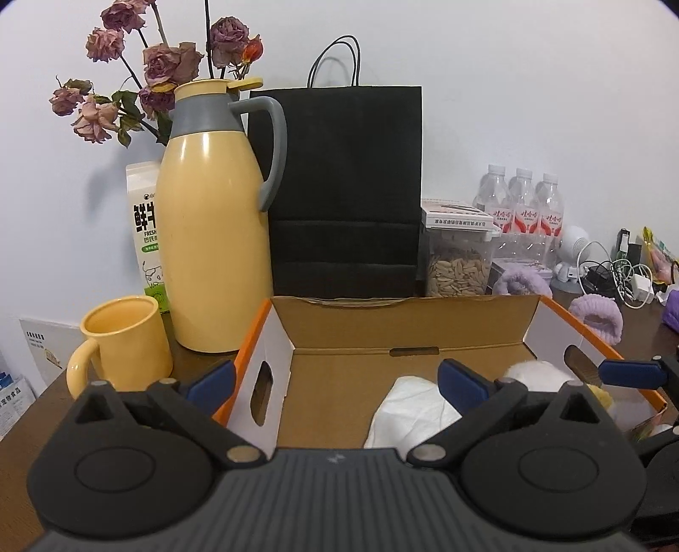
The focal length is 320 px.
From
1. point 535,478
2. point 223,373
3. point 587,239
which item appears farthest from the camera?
point 587,239

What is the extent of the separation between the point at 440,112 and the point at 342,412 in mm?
508

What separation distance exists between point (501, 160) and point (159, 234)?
1.893 ft

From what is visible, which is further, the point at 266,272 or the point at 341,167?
the point at 341,167

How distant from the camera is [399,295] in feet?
1.58

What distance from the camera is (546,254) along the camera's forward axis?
52.7 centimetres

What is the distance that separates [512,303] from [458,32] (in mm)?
500

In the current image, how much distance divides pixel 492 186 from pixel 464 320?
0.31 m

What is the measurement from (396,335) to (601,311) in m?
0.31

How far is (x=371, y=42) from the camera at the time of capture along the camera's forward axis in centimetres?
44.3

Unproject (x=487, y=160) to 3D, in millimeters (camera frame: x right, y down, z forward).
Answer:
(281, -231, 515)

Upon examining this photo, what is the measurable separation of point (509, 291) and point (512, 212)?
18.4 centimetres

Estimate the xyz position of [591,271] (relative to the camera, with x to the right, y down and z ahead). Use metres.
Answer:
(0.557, -0.028, 0.533)

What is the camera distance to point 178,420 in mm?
69

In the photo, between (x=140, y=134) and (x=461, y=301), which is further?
(x=140, y=134)

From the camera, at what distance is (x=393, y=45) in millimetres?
444

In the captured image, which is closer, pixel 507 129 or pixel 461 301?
pixel 461 301

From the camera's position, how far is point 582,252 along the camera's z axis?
494 mm

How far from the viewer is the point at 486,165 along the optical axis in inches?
20.44

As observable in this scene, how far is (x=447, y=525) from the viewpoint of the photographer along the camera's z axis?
0.04 meters

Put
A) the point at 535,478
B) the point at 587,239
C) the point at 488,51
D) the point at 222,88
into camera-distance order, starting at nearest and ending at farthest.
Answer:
the point at 535,478 → the point at 222,88 → the point at 488,51 → the point at 587,239

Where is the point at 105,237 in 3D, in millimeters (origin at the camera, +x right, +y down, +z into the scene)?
(-541, -108, 586)

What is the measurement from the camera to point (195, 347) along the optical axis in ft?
1.14
